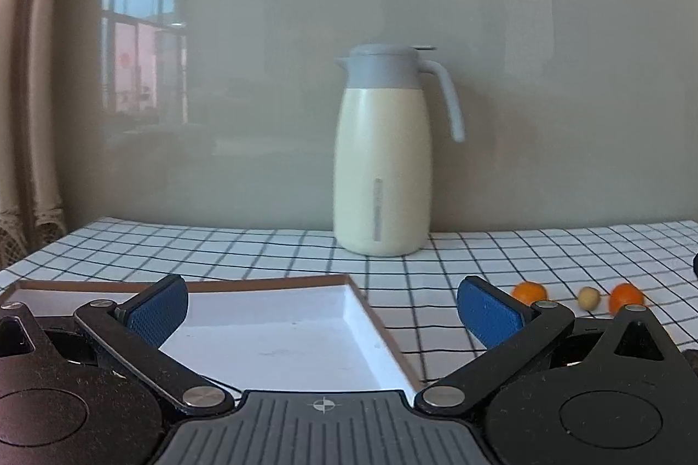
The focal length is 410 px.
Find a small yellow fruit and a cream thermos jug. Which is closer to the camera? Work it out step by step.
Small yellow fruit: at (587, 297), depth: about 34.4 cm
Cream thermos jug: at (384, 134), depth: about 50.1 cm
Compare the depths: 34.4 < 50.1
Answer: small yellow fruit
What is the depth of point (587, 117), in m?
0.575
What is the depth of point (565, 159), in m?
0.592
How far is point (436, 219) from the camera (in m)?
0.629
